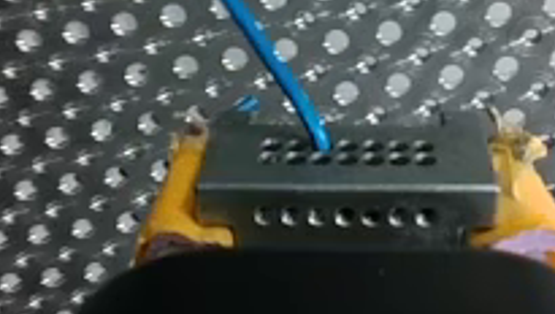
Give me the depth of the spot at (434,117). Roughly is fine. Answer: about 0.30 m
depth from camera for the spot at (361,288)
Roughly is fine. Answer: about 0.08 m
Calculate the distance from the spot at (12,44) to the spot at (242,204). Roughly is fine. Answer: about 0.24 m
